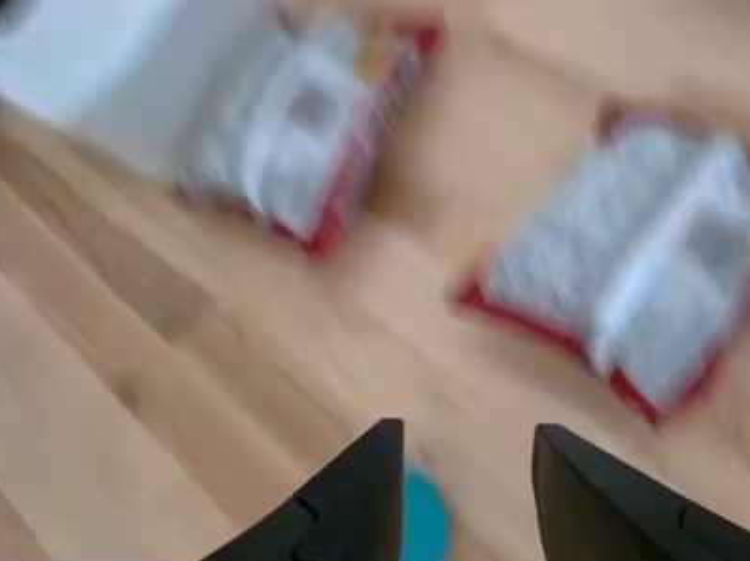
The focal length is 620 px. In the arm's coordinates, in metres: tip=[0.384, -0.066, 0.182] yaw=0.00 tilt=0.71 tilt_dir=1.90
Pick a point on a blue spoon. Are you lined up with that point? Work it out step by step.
Blue spoon: pixel (424, 535)
Spot straight below the gripper: (546, 501)
Gap right in the picture ≈ -0.057 m
Gap up in the picture ≈ -0.015 m
Picture right, in the arm's axes = (cos(yaw), sin(yaw)) = (cos(0.00), sin(0.00)) = (1.000, 0.000)
Picture up, in the arm's axes = (-sin(yaw), cos(yaw)) = (0.000, 1.000)
Move = gap right × picture right + gap up × picture up = -0.057 × (1.000, 0.000) + (-0.015) × (0.000, 1.000) = (-0.057, -0.015) m
Goal = tip + move = (0.384, -0.066) + (-0.057, -0.015) = (0.327, -0.081) m
Distance to move = √((-0.057)² + (-0.015)²) = 0.059 m
Lined up (within 0.02 m)? 0.059 ≥ 0.02, so no
